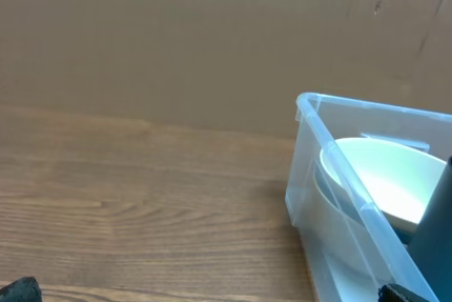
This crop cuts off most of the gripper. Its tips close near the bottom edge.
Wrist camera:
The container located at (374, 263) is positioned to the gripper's right.
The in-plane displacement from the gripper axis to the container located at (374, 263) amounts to 103 millimetres right and 72 millimetres down.
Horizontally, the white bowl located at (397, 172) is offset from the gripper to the right.
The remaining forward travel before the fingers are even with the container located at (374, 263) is 97 millimetres.
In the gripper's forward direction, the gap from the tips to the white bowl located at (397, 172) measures 302 millimetres.
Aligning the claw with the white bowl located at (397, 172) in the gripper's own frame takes 226 millimetres right and 106 millimetres down.
